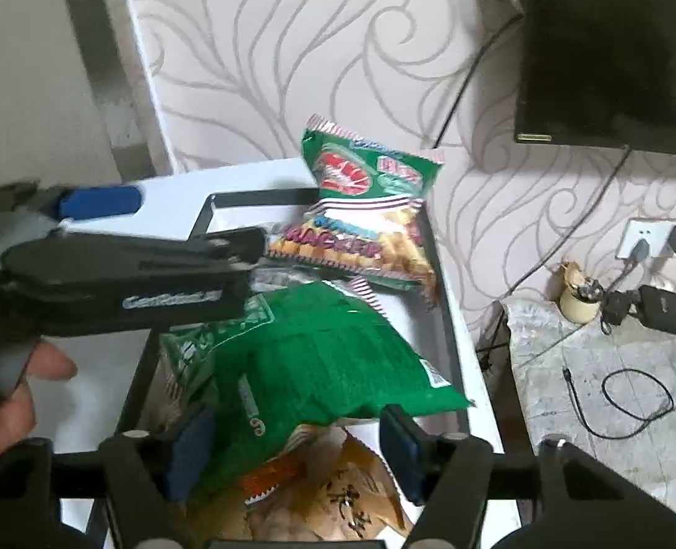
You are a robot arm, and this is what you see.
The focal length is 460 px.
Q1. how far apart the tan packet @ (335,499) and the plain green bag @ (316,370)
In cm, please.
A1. 5.7 cm

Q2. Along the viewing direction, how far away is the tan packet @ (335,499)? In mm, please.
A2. 181 mm

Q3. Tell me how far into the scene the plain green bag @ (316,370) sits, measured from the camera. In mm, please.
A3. 192 mm

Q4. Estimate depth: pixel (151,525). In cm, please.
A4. 5.7 cm

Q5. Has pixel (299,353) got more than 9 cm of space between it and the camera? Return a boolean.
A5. true

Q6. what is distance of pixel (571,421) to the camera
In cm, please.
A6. 63.4 cm

